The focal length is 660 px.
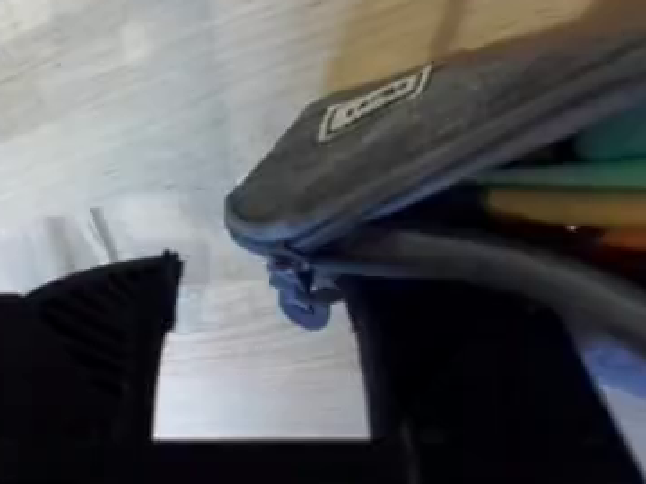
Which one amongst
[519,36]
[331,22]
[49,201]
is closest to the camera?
[519,36]

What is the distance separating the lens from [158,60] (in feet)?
0.927

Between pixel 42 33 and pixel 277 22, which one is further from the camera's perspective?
pixel 42 33

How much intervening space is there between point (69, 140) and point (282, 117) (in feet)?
0.408

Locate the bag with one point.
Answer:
[517,112]

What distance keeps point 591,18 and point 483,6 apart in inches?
1.31

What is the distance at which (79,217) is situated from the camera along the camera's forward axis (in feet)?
1.100

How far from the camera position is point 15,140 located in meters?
0.337

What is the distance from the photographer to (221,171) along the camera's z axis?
0.289 metres

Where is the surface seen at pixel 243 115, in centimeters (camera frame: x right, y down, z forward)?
(-3.4, -5.4, 27.4)

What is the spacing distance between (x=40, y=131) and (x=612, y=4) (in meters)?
0.265

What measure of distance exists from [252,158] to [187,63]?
1.98 inches

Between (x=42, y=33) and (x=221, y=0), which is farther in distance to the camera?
(x=42, y=33)

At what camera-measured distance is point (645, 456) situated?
0.254 m

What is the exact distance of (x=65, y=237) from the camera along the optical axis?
0.345 m

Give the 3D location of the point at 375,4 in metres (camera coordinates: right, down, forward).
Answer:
(0.019, -0.086, 0.236)

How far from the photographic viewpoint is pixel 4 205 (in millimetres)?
357

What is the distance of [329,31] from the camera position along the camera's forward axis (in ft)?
0.810
